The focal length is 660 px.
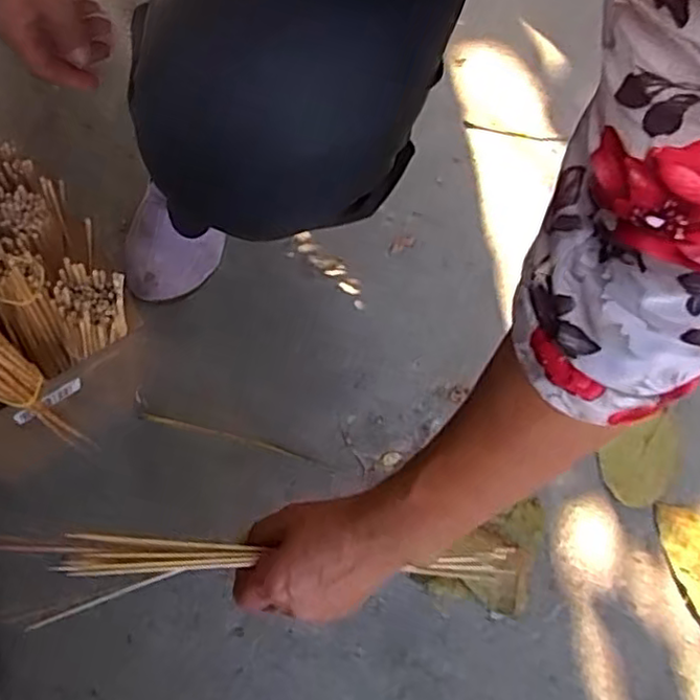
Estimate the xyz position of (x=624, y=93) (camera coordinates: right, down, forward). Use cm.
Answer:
(8.6, -8.6, 23.3)

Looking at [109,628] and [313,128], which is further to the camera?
[109,628]

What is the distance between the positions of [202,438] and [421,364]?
0.230m

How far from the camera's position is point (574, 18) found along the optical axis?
840mm

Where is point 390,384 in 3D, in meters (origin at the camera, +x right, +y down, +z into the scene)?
(0.029, 0.028, 0.679)

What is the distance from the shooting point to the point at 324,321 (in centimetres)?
68.5

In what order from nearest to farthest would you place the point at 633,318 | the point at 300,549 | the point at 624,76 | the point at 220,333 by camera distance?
the point at 624,76, the point at 633,318, the point at 300,549, the point at 220,333

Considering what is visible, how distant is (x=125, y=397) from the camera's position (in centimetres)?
59.2

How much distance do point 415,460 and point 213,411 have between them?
0.269 metres

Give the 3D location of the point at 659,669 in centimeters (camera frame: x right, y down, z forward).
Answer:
(24.3, 25.9, 66.7)

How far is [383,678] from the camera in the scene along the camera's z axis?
597mm

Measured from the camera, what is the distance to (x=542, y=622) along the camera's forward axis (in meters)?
0.652

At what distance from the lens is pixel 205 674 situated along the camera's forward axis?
556 millimetres

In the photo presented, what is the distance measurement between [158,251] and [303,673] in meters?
0.384

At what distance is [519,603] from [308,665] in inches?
7.36

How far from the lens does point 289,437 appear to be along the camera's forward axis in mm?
636

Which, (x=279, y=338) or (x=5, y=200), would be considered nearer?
(x=5, y=200)

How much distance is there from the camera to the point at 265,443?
63.0 centimetres

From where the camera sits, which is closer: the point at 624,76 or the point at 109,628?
the point at 624,76

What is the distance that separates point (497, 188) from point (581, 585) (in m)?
0.449

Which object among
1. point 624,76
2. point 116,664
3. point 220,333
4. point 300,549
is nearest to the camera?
point 624,76

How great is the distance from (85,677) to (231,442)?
220mm

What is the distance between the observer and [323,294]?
0.696m
